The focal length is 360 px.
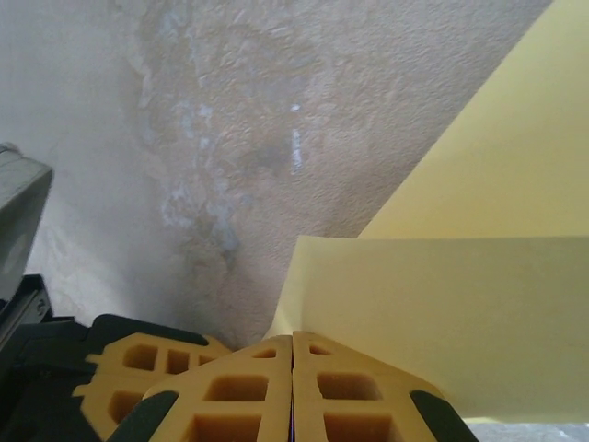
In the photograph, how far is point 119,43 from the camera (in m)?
0.137

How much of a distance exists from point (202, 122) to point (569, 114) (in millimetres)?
99

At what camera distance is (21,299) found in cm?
12.7

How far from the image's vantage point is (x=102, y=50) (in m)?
0.144

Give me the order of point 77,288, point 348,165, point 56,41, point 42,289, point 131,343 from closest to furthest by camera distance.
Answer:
point 348,165 → point 131,343 → point 42,289 → point 56,41 → point 77,288

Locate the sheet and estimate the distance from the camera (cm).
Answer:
(442, 314), 6.2 cm

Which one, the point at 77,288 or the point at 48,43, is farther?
the point at 77,288

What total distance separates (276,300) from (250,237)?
0.023 m

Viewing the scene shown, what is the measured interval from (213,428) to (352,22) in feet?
0.294

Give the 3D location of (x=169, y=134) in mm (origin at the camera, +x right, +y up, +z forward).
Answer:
(-45, 31, 133)

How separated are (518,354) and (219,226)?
96 millimetres

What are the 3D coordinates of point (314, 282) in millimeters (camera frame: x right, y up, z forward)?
(5, -14, 82)

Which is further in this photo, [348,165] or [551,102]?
[348,165]

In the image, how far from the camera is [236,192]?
0.120m

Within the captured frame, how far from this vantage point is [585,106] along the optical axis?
0.061m

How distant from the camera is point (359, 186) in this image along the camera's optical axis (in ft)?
0.309

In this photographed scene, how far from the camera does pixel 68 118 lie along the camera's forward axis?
172 millimetres

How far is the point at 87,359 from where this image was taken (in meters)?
0.106
